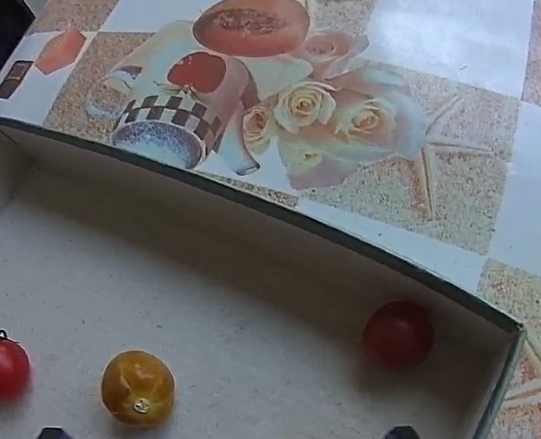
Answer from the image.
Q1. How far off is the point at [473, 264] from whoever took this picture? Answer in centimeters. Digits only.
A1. 15.3

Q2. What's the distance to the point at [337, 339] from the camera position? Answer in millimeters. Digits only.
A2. 152

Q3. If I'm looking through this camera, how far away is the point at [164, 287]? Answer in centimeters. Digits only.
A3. 17.1

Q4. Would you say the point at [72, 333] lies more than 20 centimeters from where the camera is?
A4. no

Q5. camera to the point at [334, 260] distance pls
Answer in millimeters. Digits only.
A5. 142

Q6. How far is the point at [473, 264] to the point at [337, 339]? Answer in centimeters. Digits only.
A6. 5.0

